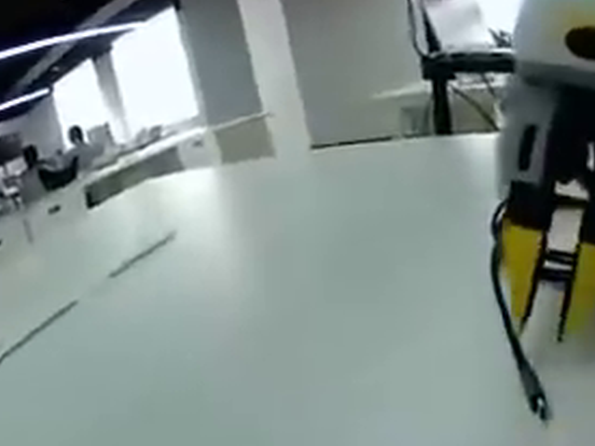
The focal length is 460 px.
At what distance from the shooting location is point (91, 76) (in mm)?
6354

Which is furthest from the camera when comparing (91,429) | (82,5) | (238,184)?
(82,5)

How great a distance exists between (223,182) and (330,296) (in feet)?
1.932

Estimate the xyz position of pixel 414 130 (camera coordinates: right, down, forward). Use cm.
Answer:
(61.1, -51.4, 236.7)

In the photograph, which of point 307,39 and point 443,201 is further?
point 307,39

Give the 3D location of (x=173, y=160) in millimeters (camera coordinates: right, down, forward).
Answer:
(-901, -472, 3204)

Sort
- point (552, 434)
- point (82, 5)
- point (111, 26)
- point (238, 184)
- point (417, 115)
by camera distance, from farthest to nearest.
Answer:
point (111, 26), point (82, 5), point (417, 115), point (238, 184), point (552, 434)

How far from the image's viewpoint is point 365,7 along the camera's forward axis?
4.867 m

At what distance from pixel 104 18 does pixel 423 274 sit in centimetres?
627.2

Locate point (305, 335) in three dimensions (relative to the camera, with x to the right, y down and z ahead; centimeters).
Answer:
(0.4, 6.8, 27.3)

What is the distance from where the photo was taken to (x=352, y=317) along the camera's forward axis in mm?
277

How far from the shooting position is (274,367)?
0.816 ft

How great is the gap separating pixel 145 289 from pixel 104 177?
2.651 meters

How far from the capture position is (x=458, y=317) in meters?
0.245

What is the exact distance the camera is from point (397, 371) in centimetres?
21.5

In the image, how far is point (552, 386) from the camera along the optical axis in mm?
171

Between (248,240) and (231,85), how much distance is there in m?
4.513

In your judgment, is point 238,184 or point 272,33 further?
point 272,33

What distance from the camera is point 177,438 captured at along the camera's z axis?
0.690 ft

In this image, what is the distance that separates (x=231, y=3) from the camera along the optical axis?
4.314 meters

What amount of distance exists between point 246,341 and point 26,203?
11.770ft

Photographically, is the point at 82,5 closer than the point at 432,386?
No

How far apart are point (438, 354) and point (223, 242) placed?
0.320 m
